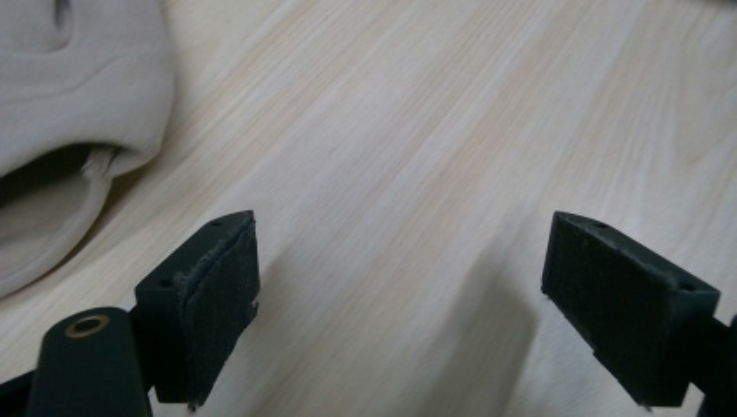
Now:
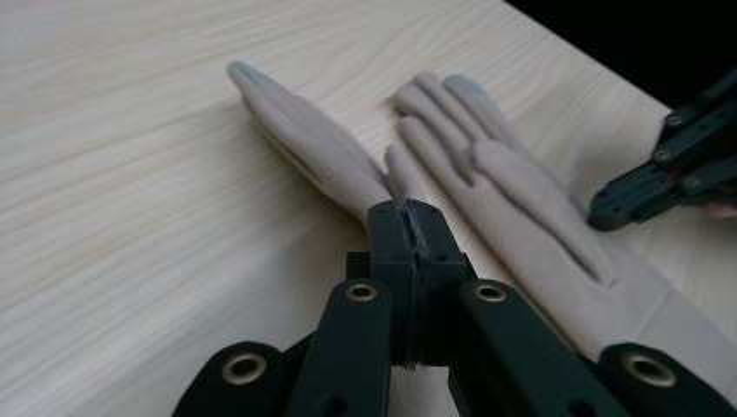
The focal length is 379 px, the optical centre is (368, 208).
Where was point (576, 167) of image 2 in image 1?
out of view
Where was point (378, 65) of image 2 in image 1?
out of view
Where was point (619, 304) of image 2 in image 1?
out of view
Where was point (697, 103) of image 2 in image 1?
out of view
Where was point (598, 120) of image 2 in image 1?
out of view
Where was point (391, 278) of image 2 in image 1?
on the gripper
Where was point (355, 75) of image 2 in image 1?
out of view
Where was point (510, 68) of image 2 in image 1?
out of view
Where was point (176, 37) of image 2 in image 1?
out of view
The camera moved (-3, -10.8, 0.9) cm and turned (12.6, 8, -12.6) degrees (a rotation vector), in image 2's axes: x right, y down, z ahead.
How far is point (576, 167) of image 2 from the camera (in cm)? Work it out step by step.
In image 1: out of view, so can't triangulate
Depth by eye ≈ 27.3 cm
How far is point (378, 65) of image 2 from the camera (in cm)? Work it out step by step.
In image 1: out of view, so can't triangulate
Depth by eye ≈ 28.3 cm
